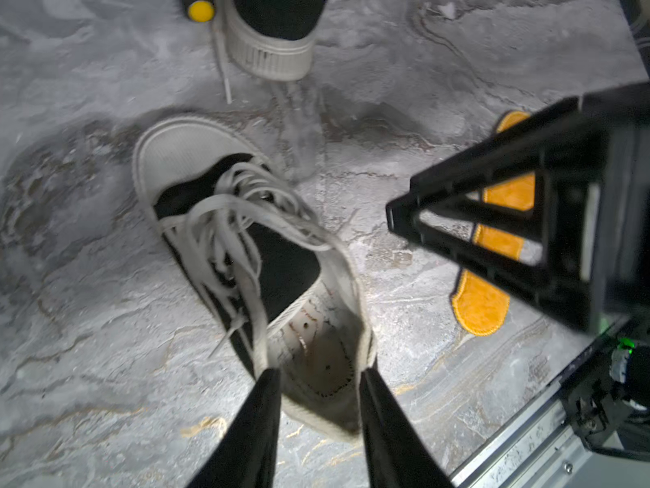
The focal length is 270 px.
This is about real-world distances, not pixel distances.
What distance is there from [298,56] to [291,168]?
0.081 metres

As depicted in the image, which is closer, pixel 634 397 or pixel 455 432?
pixel 455 432

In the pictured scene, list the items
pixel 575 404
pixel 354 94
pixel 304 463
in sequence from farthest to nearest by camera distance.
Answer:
pixel 575 404 → pixel 354 94 → pixel 304 463

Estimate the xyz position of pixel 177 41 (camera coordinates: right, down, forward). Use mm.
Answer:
(-121, -156, 215)

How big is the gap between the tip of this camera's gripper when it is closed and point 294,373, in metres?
0.118

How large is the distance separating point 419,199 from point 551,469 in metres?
0.350

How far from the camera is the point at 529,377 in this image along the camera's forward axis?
0.300 m

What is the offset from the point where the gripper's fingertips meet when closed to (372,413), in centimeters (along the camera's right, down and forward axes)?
(1.4, -0.2, -1.9)

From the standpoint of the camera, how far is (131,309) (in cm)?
20.2

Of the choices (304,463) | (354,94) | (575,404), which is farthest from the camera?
(575,404)

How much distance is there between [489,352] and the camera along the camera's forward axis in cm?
28.7

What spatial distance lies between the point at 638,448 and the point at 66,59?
0.645 m

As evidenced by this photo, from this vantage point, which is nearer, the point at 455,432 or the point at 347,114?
the point at 347,114

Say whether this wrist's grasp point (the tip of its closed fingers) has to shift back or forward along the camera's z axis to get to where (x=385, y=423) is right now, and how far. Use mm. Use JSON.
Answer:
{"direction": "back", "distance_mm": 27}

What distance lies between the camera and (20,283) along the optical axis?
185 mm

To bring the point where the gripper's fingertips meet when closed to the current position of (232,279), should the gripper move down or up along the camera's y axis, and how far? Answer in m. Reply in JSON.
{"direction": "up", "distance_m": 0.028}

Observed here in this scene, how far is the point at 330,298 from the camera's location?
0.698 ft

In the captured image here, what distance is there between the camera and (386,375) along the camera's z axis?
0.256 meters

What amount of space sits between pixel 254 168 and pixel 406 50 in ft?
0.698

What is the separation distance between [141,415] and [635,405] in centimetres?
49.0

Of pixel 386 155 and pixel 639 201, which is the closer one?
pixel 639 201

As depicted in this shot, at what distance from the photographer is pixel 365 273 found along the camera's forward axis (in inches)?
9.95

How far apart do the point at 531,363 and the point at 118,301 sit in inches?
15.52

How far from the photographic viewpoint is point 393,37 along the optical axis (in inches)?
10.61

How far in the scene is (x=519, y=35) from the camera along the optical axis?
315mm

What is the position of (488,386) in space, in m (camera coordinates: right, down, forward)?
(0.167, 0.135, 0.286)

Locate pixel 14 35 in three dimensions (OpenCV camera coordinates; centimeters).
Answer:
(-22.4, -14.0, 18.6)
